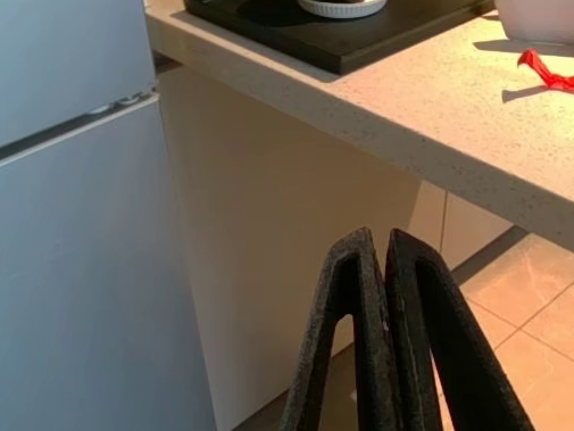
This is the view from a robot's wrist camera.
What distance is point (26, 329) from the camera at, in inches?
about 31.6 in

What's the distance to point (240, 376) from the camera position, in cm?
about 123.8 cm

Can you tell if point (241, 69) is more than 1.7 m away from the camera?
nope

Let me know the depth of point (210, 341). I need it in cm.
about 114.3 cm

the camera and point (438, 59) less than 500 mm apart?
nope

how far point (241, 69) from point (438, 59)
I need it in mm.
about 191 mm

